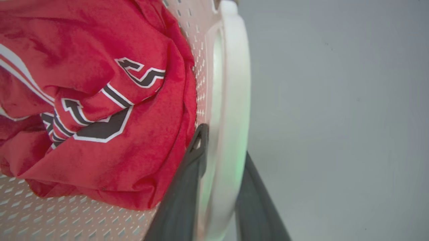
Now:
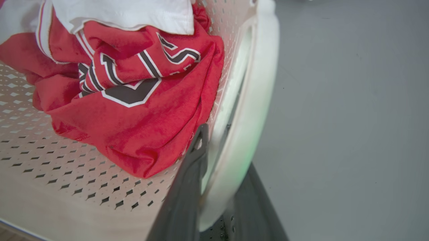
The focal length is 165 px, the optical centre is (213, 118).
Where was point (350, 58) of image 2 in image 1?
[325, 51]
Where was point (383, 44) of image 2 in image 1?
[368, 26]
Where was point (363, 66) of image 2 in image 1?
[344, 61]
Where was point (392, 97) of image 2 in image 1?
[383, 103]
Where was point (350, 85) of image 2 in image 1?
[329, 94]
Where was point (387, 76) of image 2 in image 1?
[376, 73]
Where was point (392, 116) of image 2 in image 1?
[385, 129]
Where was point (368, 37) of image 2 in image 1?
[347, 17]
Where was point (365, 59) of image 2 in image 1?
[346, 51]
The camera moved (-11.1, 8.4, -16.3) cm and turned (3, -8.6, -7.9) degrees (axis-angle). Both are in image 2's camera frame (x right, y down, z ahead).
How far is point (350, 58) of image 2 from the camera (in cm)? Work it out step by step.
In image 1: (325, 51)
Lens distortion: too large to triangulate
Estimated depth: about 39.8 cm
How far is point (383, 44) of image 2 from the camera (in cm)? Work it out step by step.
In image 1: (368, 26)
Lens distortion: too large to triangulate
Estimated depth: about 39.6 cm
